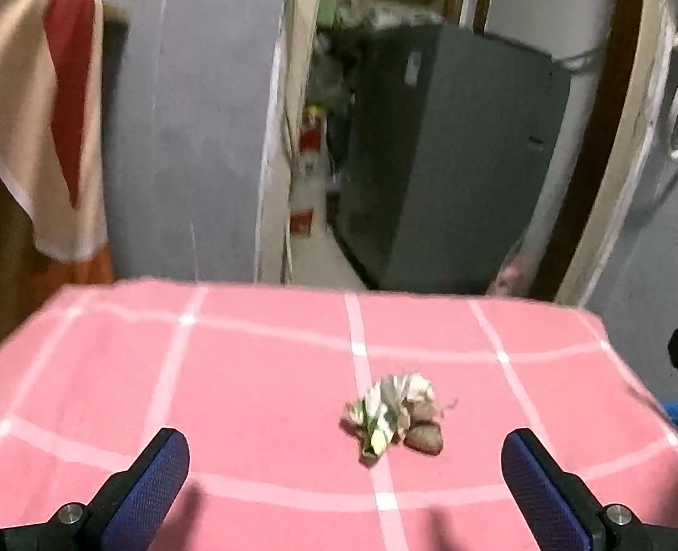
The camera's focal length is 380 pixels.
(1) Depth estimate for point (117, 465), please.
Solution: 12.2cm
(2) Point (107, 82) is how far from the camera?
Solution: 39.1cm
(3) Report the depth value at point (501, 205).
Solution: 106.2cm
(4) Guess how far point (29, 325) is from the lens.
Solution: 18.7cm
(5) How far is point (141, 505) away from point (117, 465)?
Solution: 6.9cm
